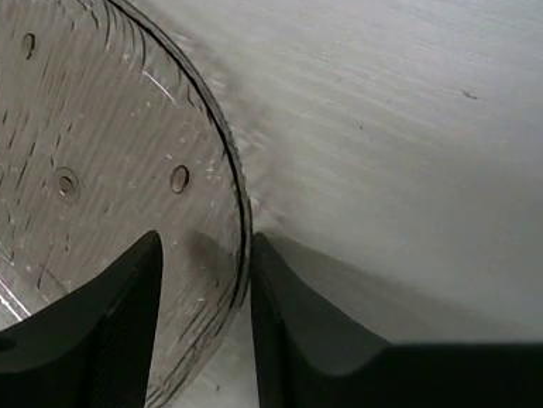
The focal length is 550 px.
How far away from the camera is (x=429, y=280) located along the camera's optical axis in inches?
5.33

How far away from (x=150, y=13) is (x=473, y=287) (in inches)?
4.21

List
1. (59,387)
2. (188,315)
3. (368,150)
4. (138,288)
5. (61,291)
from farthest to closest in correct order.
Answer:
(61,291)
(188,315)
(368,150)
(138,288)
(59,387)

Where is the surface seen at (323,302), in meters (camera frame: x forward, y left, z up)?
(0.097, -0.009, -0.017)

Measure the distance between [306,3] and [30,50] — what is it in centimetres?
9.2

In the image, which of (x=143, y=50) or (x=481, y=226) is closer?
(x=481, y=226)

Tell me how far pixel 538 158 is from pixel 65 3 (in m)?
0.131

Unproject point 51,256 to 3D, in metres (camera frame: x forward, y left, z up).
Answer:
(0.190, 0.078, -0.018)

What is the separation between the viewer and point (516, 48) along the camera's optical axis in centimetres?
11.3

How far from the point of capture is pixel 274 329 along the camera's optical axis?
8.8cm

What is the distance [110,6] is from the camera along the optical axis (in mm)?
149

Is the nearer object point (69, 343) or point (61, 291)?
point (69, 343)

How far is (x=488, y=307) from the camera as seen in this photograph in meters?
0.131

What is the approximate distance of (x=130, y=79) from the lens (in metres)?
0.154

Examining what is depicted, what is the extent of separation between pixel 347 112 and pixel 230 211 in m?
0.043

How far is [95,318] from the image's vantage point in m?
0.086

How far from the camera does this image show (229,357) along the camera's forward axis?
0.557 ft

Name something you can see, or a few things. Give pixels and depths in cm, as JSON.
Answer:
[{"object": "plate", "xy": [45, 148], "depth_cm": 17.5}]
